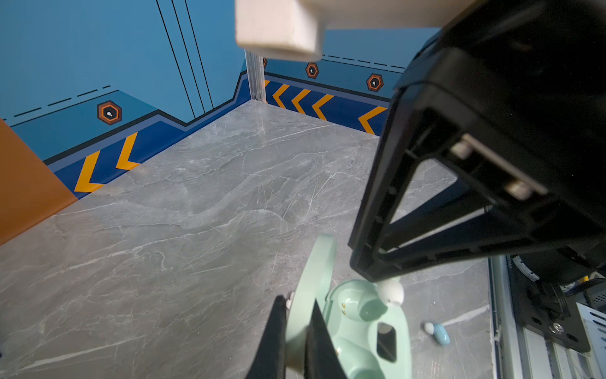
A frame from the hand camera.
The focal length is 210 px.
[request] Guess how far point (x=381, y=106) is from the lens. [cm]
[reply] 61.6
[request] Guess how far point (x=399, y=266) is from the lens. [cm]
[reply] 9.7
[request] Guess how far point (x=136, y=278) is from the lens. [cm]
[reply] 31.8
